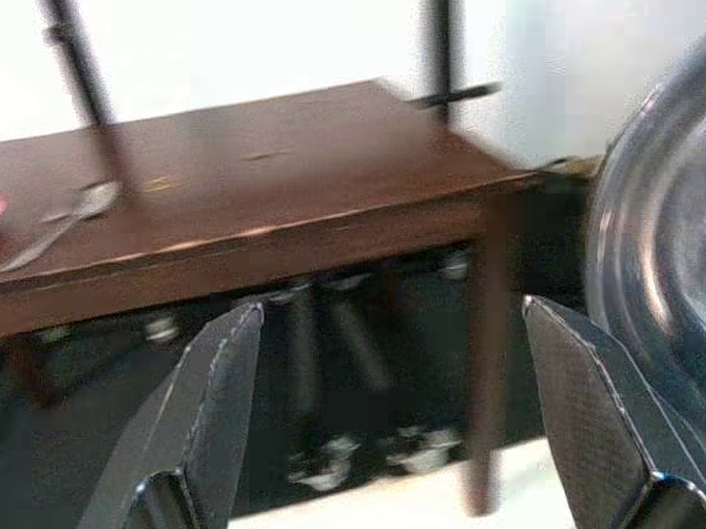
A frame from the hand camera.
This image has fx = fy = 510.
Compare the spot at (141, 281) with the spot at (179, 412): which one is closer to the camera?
the spot at (179, 412)

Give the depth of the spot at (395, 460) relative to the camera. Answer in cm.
91.0 cm

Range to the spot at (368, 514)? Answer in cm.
87.8 cm

